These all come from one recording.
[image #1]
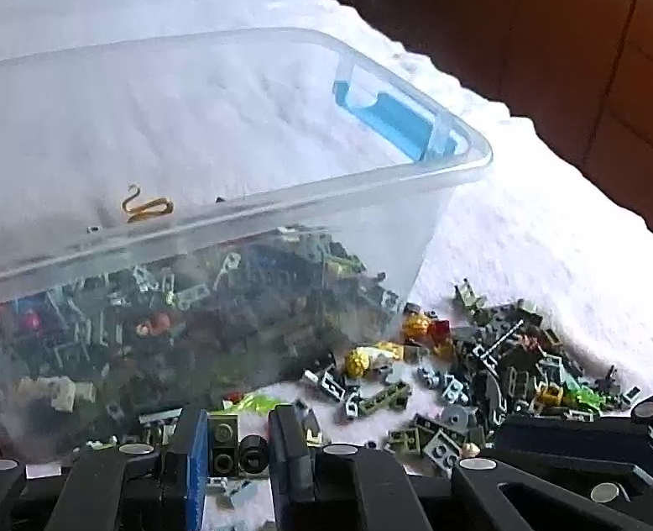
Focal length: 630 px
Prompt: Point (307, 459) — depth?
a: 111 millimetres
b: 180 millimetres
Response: a: 111 millimetres

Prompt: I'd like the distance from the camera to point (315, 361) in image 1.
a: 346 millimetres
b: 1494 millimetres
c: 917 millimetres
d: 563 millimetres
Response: a: 346 millimetres

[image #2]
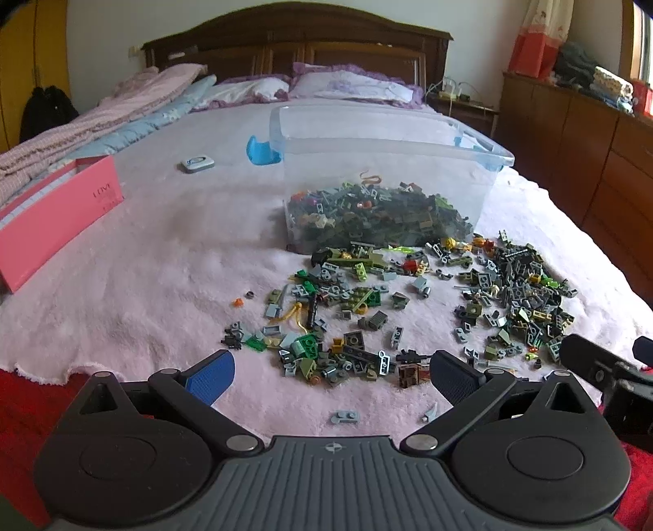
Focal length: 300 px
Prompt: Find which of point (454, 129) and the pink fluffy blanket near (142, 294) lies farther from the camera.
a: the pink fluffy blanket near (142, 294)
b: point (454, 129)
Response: b: point (454, 129)

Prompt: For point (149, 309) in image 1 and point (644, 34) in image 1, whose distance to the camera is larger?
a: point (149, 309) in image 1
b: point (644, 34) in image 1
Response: b: point (644, 34) in image 1

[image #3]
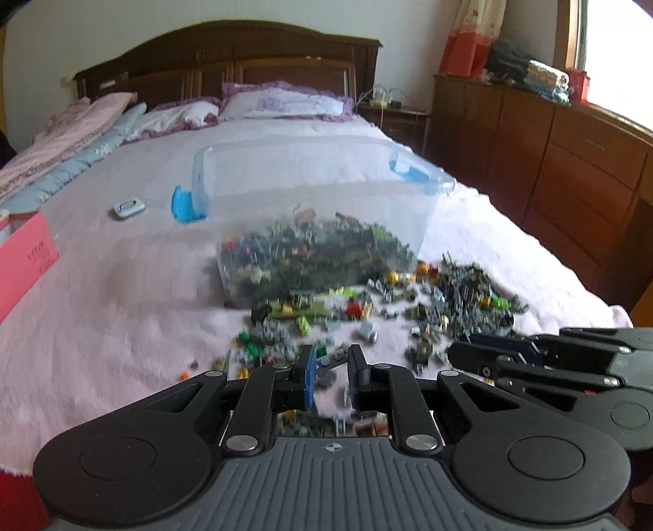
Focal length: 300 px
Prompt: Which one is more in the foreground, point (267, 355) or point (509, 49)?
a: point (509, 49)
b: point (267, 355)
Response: b: point (267, 355)

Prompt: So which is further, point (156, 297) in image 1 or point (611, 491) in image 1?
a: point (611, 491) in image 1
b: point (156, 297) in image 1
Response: b: point (156, 297) in image 1

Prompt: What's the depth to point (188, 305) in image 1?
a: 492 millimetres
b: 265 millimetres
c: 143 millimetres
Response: b: 265 millimetres

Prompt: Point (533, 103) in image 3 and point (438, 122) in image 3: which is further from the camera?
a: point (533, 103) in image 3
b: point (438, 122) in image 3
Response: b: point (438, 122) in image 3

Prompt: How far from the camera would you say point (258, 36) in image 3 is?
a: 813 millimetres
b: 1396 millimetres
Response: b: 1396 millimetres

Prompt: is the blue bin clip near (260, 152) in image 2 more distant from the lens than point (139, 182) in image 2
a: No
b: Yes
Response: a: No

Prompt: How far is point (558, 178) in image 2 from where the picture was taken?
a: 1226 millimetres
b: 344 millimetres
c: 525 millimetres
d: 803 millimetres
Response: a: 1226 millimetres

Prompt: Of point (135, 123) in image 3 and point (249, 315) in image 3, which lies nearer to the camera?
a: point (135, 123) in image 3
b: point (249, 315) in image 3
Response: b: point (249, 315) in image 3

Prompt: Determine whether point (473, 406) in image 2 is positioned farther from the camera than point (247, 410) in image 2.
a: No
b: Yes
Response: a: No

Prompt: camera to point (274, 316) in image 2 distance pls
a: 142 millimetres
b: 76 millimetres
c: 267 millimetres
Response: c: 267 millimetres

